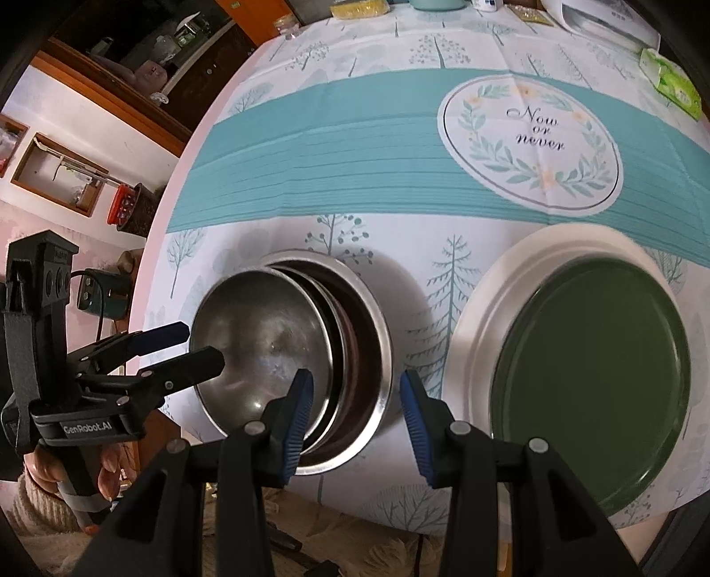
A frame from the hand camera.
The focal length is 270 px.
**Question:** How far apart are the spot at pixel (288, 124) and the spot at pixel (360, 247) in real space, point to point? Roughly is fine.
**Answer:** 0.22m

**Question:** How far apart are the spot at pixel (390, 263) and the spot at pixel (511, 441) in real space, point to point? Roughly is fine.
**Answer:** 0.15m

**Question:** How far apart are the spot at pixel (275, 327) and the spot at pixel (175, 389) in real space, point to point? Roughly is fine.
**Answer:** 0.07m

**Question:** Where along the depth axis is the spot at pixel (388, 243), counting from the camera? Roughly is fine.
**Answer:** 0.21m

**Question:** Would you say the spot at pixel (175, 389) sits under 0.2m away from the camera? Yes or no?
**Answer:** yes

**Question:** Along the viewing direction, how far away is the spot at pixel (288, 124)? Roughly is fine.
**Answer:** 0.29m

